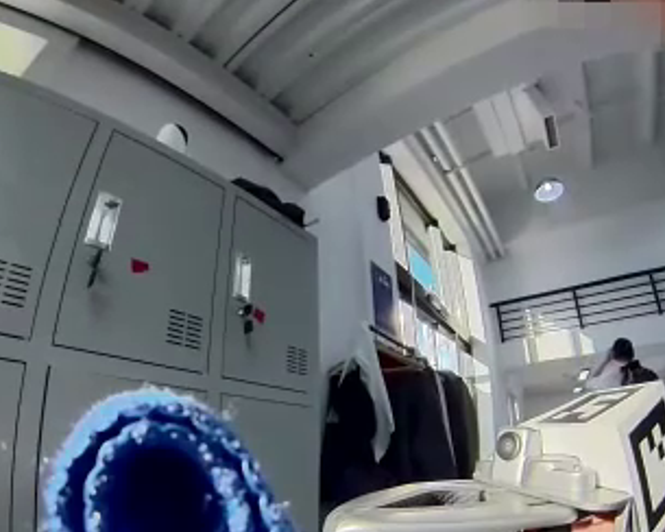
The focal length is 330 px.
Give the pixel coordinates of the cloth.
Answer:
(168, 522)

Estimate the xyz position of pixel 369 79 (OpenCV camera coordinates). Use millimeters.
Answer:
(193, -908, 1630)

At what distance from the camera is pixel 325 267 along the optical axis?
1795mm

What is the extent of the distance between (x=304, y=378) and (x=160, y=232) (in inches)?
17.22

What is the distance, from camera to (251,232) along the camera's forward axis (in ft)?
2.469

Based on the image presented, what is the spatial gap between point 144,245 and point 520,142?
5.748 m

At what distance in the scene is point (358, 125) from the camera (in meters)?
1.596

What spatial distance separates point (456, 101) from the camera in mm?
1459

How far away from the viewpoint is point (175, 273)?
1.796 ft

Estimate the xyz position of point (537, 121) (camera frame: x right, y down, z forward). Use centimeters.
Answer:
(287.8, -218.0, 456.4)

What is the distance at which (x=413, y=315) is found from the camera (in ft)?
11.206

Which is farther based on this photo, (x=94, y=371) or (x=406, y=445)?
(x=406, y=445)

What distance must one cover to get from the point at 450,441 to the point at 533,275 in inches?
234.55

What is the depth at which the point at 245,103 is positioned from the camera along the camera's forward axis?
153.6cm

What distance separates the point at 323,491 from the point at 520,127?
17.711ft

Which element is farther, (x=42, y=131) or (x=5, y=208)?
(x=42, y=131)

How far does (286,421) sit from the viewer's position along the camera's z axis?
0.627 metres

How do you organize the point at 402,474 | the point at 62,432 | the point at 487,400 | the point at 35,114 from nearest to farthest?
the point at 62,432 → the point at 35,114 → the point at 402,474 → the point at 487,400
